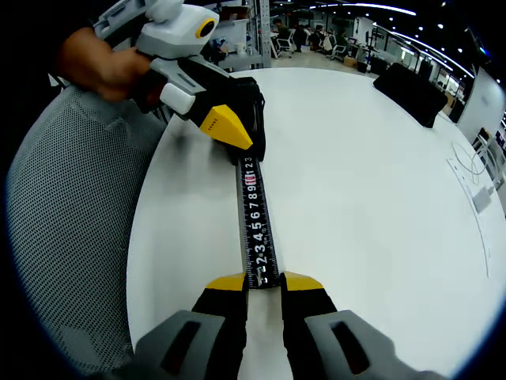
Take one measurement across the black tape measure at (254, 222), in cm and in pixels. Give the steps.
Physical size ~ 2.3 cm
Edges: (241, 224), (269, 220)
Size in the image = sqrt((269 - 241)**2 + (224 - 220)**2) = 28 px
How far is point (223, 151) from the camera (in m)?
0.208
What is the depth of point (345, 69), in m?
2.825
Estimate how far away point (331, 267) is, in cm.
12.4
